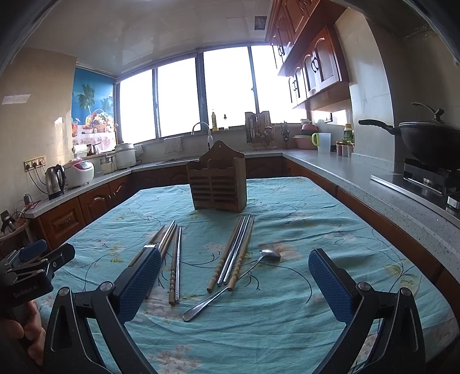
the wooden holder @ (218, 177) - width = 156 millimetres
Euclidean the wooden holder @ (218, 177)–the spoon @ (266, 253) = 237 millimetres
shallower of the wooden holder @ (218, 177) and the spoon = the spoon
